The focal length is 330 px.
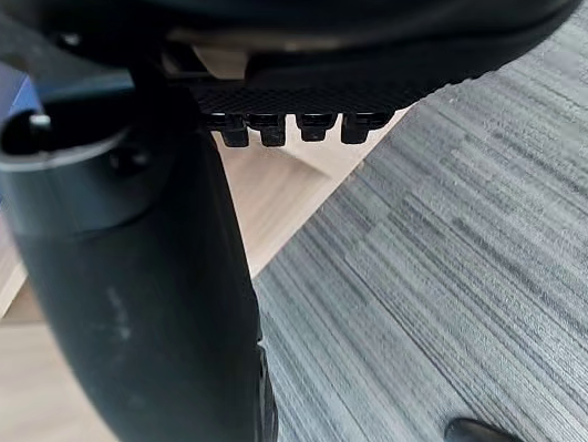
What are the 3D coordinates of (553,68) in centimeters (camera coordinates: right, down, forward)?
(42.5, -25.1, 53.3)

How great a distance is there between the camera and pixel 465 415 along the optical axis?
0.528 meters

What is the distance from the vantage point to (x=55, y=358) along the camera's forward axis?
48.4 centimetres

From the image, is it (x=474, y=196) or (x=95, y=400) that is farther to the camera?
(x=474, y=196)

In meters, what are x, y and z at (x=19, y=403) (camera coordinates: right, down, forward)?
(-0.341, 0.227, 0.421)

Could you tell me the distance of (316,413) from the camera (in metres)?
0.660

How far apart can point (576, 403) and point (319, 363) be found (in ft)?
1.336

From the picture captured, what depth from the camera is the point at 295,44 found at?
57mm

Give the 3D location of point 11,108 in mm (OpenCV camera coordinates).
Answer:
(-319, -128, 380)

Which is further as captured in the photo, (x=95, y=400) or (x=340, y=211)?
(x=340, y=211)

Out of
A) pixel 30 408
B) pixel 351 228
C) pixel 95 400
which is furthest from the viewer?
pixel 351 228

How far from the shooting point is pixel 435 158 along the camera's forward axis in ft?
2.004

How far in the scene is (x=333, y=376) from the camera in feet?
2.139

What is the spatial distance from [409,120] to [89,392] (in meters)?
0.683

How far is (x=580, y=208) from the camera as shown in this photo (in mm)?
489

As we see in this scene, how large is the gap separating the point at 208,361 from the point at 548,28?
0.091 meters

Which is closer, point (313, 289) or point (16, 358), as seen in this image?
point (16, 358)

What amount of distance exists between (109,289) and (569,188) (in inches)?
25.06

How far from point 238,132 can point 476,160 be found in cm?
57.4

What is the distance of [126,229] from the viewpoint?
5.1 cm

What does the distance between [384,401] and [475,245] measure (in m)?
0.316

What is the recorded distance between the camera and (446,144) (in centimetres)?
60.5

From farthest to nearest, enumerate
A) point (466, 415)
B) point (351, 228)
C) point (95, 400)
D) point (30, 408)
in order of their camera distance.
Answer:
1. point (351, 228)
2. point (466, 415)
3. point (30, 408)
4. point (95, 400)
